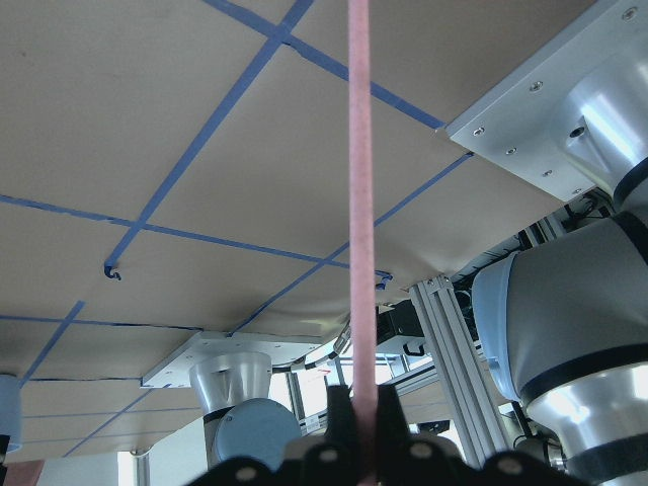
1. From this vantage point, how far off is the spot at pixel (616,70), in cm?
About 38.6 cm
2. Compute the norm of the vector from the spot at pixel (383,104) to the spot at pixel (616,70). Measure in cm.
About 19.4 cm
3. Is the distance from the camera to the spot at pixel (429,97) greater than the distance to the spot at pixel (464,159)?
No
